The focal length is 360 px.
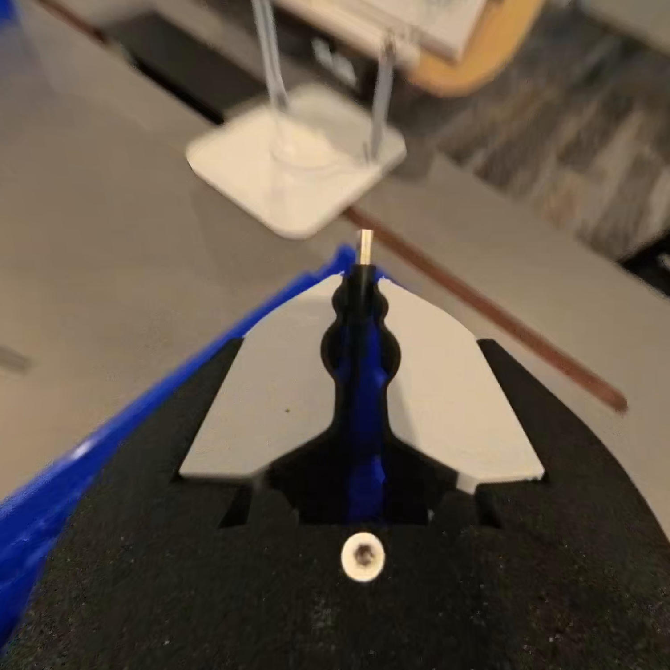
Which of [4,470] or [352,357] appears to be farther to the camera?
[4,470]

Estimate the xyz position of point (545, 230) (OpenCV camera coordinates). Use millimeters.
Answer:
(257, -129, 406)

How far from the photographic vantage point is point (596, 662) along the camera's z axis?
4.0cm

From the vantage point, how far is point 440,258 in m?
0.370

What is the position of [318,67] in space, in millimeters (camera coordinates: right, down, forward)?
(-73, -1316, 1668)

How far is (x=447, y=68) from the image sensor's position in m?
0.237

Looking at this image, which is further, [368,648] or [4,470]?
[4,470]

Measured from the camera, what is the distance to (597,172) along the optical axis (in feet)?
5.134

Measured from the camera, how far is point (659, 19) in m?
2.186

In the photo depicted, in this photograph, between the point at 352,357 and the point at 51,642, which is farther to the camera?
the point at 352,357

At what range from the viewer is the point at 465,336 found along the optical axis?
0.093 m

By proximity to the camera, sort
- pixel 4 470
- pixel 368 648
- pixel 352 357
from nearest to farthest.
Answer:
pixel 368 648
pixel 352 357
pixel 4 470

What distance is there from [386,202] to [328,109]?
0.164 m

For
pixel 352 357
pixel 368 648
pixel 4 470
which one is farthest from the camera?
pixel 4 470

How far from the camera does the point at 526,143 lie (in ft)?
5.240

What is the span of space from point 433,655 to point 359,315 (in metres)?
0.093

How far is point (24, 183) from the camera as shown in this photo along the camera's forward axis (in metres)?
0.356

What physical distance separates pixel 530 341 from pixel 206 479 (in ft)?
1.147

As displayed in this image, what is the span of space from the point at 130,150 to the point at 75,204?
87 millimetres

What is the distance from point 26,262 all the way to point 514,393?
1.293ft

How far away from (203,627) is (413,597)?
0.025 meters

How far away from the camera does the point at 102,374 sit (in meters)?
0.291

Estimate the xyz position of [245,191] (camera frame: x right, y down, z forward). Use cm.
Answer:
(-9.1, -15.4, 37.6)
